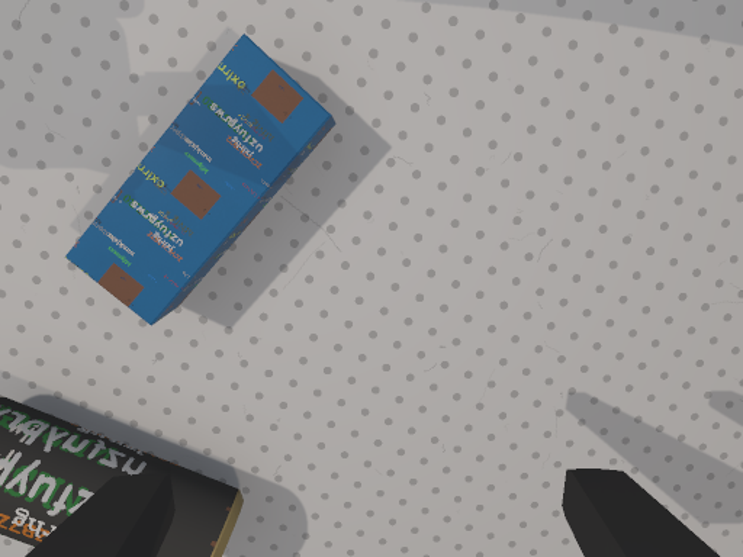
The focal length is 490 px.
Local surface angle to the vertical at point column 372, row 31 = 90°
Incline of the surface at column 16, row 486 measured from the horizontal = 27°
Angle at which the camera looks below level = 78°
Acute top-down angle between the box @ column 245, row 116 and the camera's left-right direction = 48°
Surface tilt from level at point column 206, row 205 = 0°
